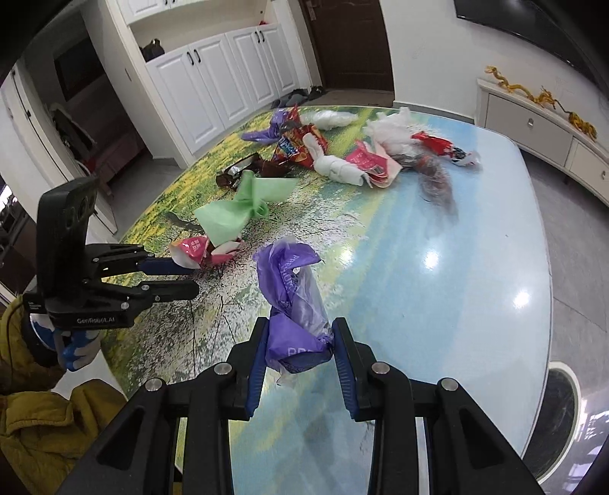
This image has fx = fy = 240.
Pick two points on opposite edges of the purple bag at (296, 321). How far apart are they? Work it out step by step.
Actual size ≈ 6.8 cm
Endpoints: (286, 238), (302, 370)
Size in the image = √((302 − 286)² + (370 − 238)²) = 133 px
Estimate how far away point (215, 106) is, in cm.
139.5
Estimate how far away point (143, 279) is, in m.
0.248
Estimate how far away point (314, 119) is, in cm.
33.4
